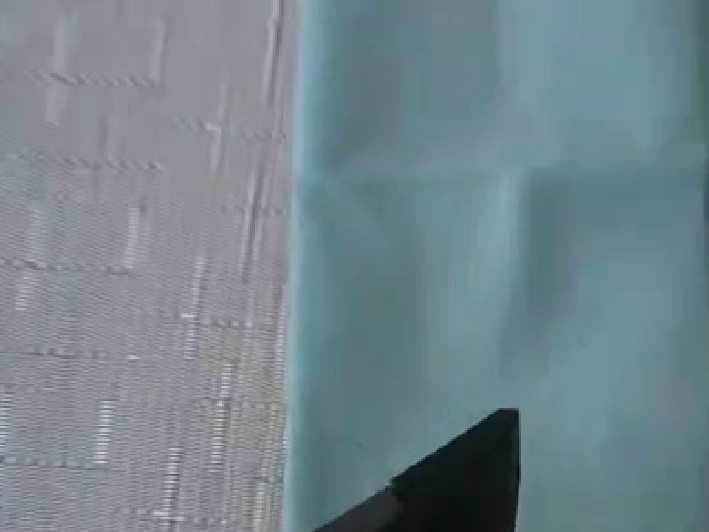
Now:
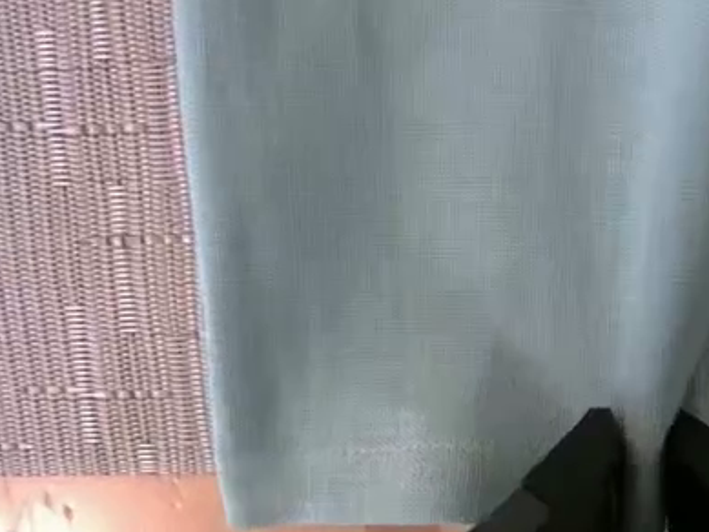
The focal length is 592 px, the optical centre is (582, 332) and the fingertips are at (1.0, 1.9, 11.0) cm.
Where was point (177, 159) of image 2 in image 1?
[279, 350]
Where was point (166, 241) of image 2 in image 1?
[259, 407]
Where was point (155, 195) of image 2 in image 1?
[258, 373]
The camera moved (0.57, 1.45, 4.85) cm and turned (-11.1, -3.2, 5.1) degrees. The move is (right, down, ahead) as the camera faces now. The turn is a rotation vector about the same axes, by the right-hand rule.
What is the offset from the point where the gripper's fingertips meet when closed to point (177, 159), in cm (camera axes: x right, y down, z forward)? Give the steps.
Match in image 1: (279, 350)
Lens distortion: small
Corrected for the turn = (279, 350) rotated by (11.1, 3.2, -5.1) degrees = (315, 261)
Shift in x = 315 - 177 = 138 px
Pixels from centre = 315 - 582 = -267 px
Depth = (focal length * move right - pixels from centre * move ahead) / shift = (592 * 0.57 - (-267) * 4.85) / 138 = (337.44 - (-1294.95)) / 138 = 1632.39 / 138 = 11.8 cm
Right of the camera = (x - centre x) * depth / focal length = (177 - 582) * 11.8 / 592 = -8.1 cm
Down from the camera = (y - centre y) * depth / focal length = (159 - 332) * 11.8 / 592 = -3.4 cm
Offset = (right, down, depth) - fingertips = (-8.1, -3.4, 11.8) - (1.0, 1.9, 11.0) = (-9.1, -5.3, 0.8) cm
Between the fingers? no
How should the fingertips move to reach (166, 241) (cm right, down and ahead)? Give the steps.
Match in image 1: (259, 407)
Lens distortion: small
Corrected for the turn = (259, 407) rotated by (11.1, 3.2, -5.1) degrees = (306, 317)
Shift in x = 306 - 166 = 140 px
Pixels from centre = 306 - 582 = -276 px
Depth = (focal length * move right - pixels from centre * move ahead) / shift = (592 * 0.57 - (-276) * 4.85) / 140 = (337.44 - (-1338.6)) / 140 = 1676.04 / 140 = 12.0 cm
Right of the camera = (x - centre x) * depth / focal length = (166 - 582) * 12.0 / 592 = -8.4 cm
Down from the camera = (y - centre y) * depth / focal length = (241 - 332) * 12.0 / 592 = -1.8 cm
Offset = (right, down, depth) - fingertips = (-8.4, -1.8, 12.0) - (1.0, 1.9, 11.0) = (-9.4, -3.7, 1.0) cm
Between the fingers? no
